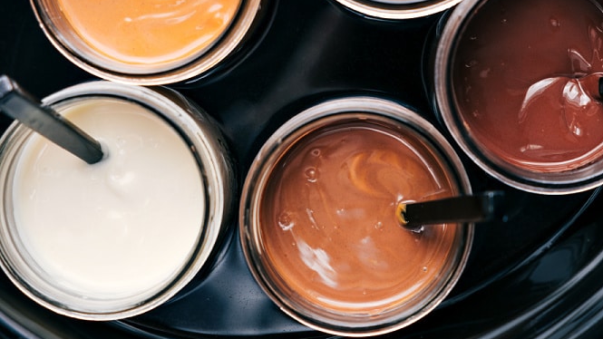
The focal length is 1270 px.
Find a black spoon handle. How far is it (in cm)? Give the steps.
Pixel: (453, 210)
Edge pixels: (400, 216), (502, 205)
Size in the image = sqrt((502 - 400)^2 + (216 - 205)^2) = 103 px
Real size: about 3.2 cm
Depth = focal length * real size / size in the image = 1270 * 3.2 / 103 = 39.5 cm
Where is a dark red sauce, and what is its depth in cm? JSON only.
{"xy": [544, 73], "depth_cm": 43.9}
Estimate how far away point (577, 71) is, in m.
0.441
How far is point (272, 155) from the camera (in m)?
0.438
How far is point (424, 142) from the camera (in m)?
0.443
